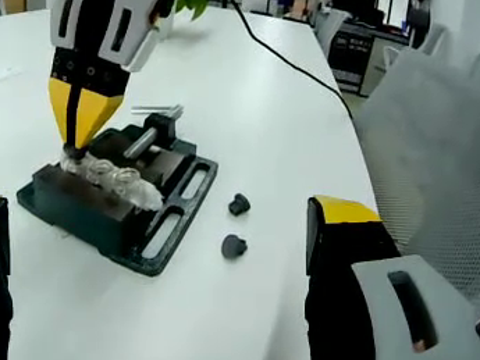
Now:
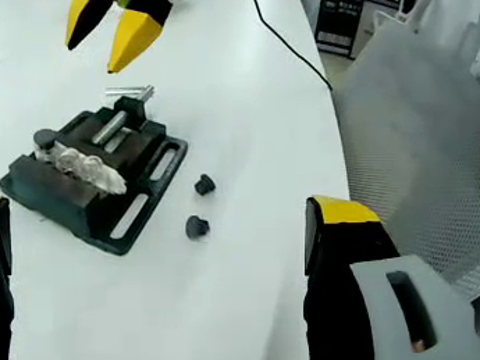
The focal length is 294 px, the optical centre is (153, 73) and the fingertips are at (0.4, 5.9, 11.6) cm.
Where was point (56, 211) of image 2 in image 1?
[82, 227]
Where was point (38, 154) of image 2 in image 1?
[65, 165]
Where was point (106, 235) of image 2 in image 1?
[137, 254]
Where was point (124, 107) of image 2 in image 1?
[155, 124]
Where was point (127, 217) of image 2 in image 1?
[159, 236]
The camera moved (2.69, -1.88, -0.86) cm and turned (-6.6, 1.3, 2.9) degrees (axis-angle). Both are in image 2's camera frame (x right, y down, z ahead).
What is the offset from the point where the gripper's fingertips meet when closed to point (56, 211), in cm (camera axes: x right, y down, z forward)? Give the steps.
In image 1: (82, 227)
Lens distortion: too large to triangulate
Depth by eye: about 20.0 cm
Right of the camera: about -7.5 cm
Down from the camera: about 10.7 cm
From the fingertips = (right, down, depth) - fingertips = (-7.5, 10.7, 20.0) - (0.4, 5.9, 11.6) = (-7.9, 4.8, 8.4) cm
Would the fingertips close on that exact spot? no
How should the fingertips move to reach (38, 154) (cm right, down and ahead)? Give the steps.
In image 1: (65, 165)
Lens distortion: too large to triangulate
Depth by eye: about 22.2 cm
Right of the camera: about -9.4 cm
Down from the camera: about 6.7 cm
From the fingertips = (right, down, depth) - fingertips = (-9.4, 6.7, 22.2) - (0.4, 5.9, 11.6) = (-9.8, 0.8, 10.6) cm
Would the fingertips close on that exact spot? no
